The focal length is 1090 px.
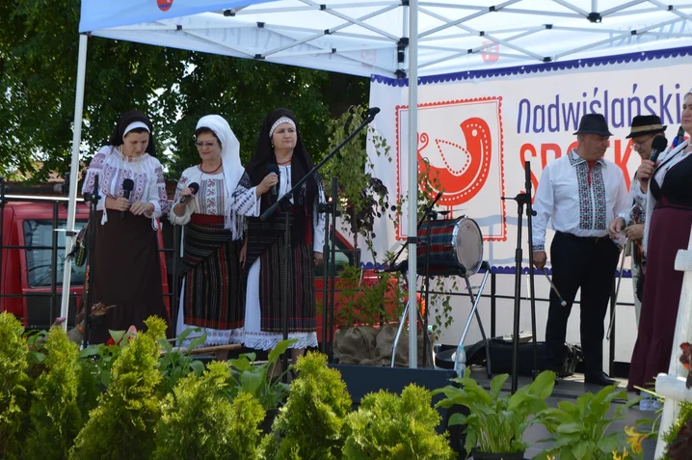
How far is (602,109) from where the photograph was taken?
7.72 m

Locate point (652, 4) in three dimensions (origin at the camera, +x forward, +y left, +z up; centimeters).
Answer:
(720, -204, 150)

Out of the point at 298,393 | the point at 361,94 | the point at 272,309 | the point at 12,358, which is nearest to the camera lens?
the point at 298,393

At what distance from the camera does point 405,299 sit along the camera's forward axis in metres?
7.82

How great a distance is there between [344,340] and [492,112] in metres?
2.11

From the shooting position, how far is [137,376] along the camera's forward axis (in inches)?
156

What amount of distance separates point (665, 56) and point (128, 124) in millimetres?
3644

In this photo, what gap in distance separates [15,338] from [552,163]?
3.80 m

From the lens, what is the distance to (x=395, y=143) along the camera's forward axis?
29.2 feet

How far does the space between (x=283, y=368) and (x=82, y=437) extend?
7.30ft

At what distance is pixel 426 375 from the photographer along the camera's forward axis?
4.06m

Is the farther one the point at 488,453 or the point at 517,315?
the point at 517,315

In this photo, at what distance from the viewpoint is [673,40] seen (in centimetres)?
780

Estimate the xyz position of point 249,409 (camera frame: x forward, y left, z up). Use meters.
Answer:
(3.61, 0.32, -0.59)

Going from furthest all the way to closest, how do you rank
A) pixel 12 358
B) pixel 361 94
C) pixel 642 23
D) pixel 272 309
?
pixel 361 94 → pixel 642 23 → pixel 272 309 → pixel 12 358

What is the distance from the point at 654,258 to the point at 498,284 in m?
3.06

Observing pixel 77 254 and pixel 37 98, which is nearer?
pixel 77 254

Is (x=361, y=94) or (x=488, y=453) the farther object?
(x=361, y=94)

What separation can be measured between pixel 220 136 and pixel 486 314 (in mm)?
2943

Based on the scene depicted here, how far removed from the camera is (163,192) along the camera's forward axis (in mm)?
6751

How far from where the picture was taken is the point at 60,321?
20.4 feet

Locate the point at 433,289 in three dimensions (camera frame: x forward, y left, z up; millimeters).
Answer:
(8643, -692, -473)

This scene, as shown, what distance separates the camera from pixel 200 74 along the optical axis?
1420 centimetres
